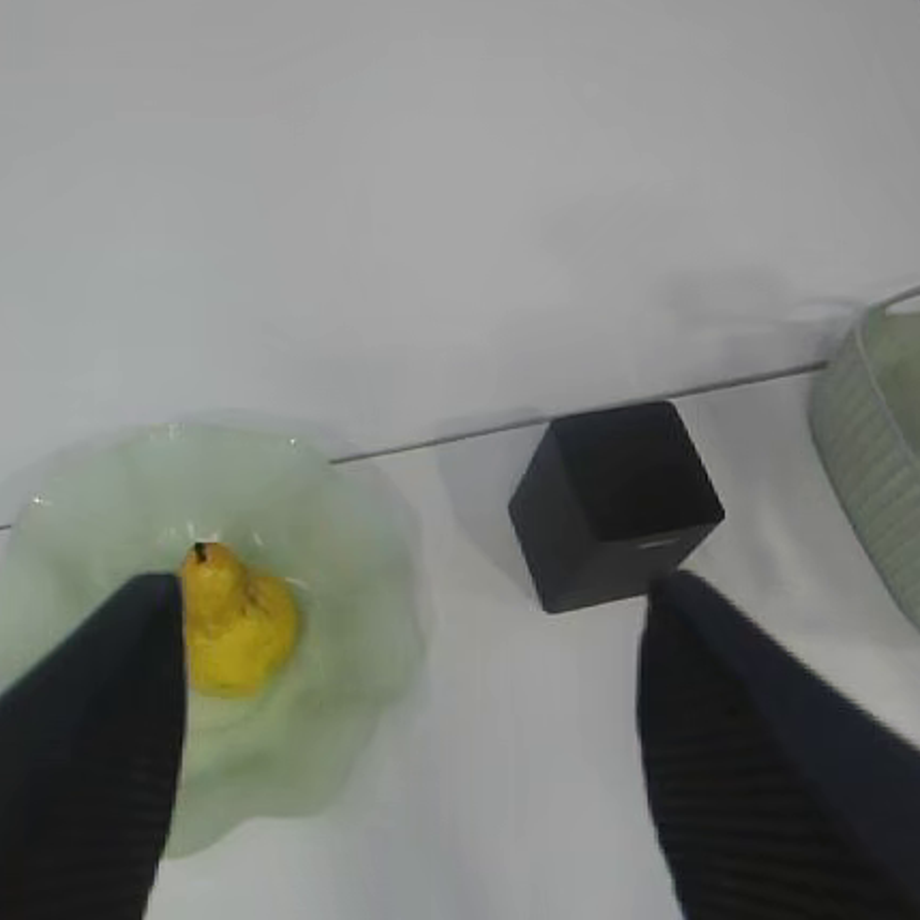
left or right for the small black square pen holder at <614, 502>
right
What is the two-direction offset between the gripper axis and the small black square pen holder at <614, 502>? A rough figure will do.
right by 11 centimeters and down by 19 centimeters
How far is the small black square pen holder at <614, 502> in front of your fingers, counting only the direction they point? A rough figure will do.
38 centimeters
